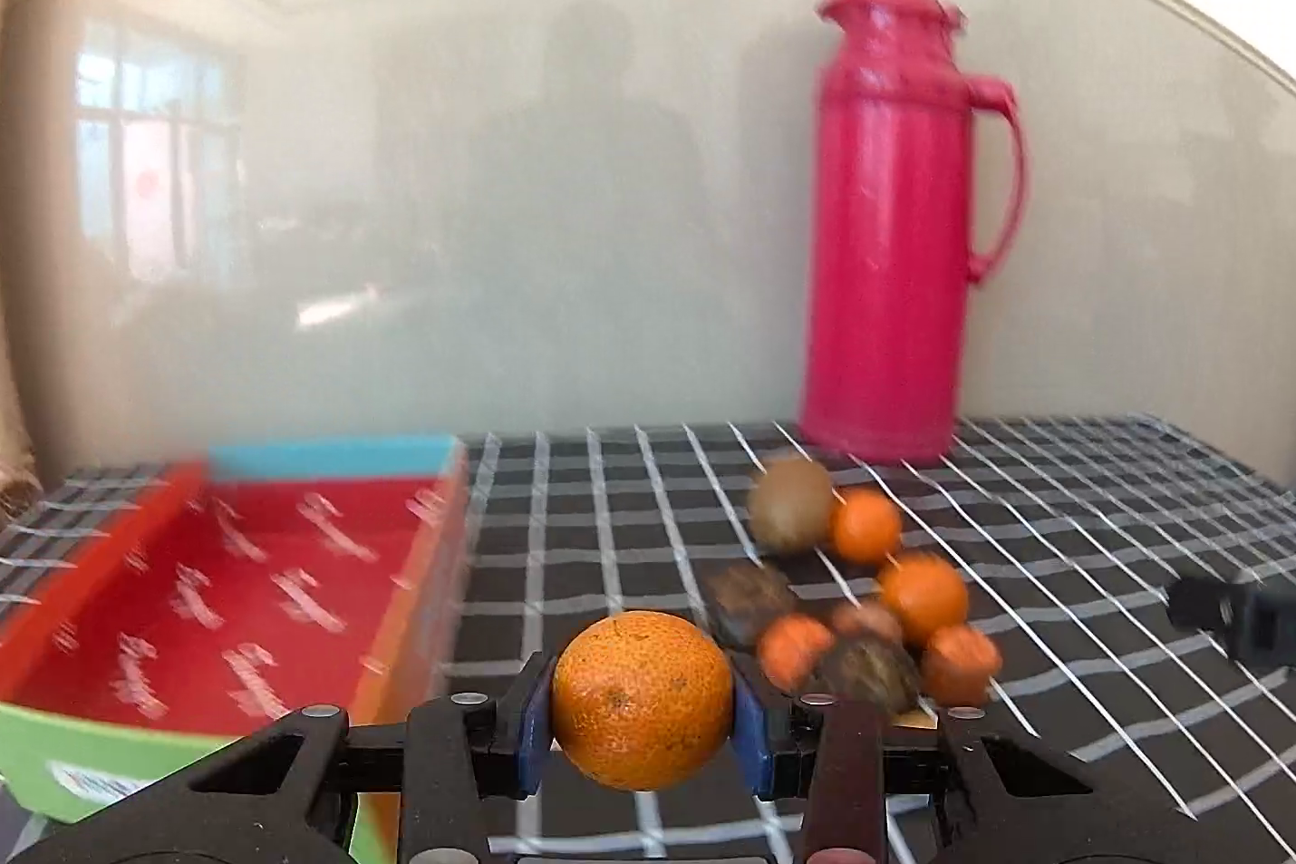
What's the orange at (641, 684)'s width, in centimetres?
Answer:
Around 3 cm across.
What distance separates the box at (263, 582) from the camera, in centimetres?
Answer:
The camera is 32 cm from the box at (263, 582).
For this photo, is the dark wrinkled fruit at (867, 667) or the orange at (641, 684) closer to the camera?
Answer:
The orange is nearer the lens.
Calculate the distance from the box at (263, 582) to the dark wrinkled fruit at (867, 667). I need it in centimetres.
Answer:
Close to 30 cm.
